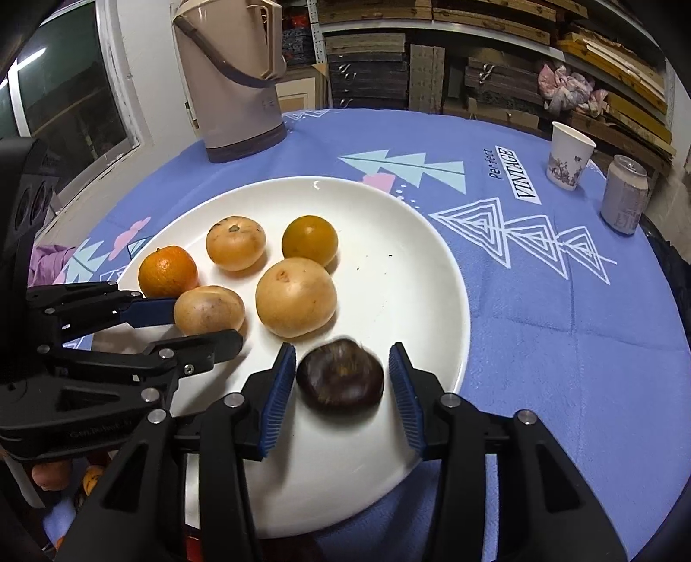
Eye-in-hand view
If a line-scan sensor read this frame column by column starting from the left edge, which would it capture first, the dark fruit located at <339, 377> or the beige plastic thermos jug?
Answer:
the beige plastic thermos jug
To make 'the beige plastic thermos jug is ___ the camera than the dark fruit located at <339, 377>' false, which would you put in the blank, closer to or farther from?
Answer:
closer to
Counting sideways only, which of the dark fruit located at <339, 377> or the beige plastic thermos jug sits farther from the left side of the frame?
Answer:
the dark fruit
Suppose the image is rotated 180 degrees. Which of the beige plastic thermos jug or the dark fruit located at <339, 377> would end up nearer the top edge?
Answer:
the dark fruit
